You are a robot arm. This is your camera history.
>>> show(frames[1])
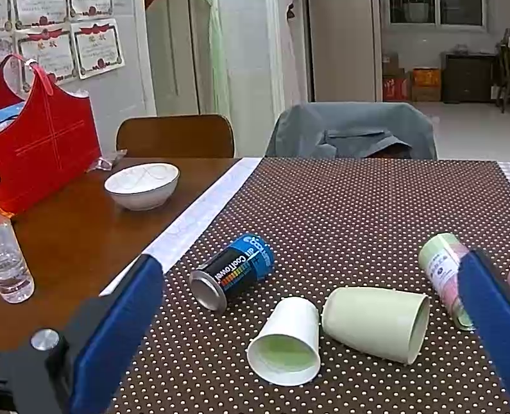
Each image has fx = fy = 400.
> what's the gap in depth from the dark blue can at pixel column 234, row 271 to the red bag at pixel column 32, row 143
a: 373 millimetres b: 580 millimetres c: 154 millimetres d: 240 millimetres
a
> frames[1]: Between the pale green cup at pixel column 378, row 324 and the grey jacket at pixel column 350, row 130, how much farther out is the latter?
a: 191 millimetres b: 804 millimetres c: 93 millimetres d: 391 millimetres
b
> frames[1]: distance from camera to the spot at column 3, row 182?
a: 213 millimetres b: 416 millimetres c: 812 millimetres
c
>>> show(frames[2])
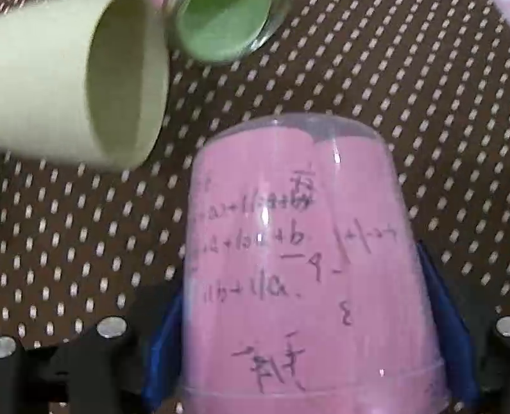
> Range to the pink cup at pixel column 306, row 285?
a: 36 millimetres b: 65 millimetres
b
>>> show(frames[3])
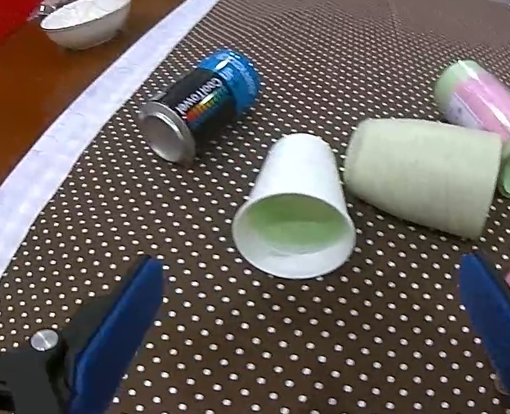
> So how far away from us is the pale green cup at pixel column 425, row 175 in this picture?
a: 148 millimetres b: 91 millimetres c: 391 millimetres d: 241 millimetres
d
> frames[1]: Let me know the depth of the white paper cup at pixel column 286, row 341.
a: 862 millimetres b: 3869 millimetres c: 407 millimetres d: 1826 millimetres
c
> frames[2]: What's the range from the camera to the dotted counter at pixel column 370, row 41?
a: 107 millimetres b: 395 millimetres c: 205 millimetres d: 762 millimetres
c
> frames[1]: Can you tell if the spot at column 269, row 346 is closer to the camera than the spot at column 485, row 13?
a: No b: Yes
b
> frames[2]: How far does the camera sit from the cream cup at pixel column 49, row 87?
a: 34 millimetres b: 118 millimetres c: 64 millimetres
b
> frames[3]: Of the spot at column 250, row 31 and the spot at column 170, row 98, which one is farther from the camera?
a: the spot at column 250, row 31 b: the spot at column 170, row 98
a
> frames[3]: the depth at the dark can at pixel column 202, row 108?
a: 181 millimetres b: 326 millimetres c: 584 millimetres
b
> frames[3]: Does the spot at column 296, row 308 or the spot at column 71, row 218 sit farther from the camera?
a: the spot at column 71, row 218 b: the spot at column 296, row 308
a
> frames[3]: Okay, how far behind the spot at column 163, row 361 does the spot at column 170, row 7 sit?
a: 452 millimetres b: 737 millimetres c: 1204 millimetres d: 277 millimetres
a
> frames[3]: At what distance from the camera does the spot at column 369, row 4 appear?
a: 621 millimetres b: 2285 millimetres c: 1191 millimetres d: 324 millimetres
a
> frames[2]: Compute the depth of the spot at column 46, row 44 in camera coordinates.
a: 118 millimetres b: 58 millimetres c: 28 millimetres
a
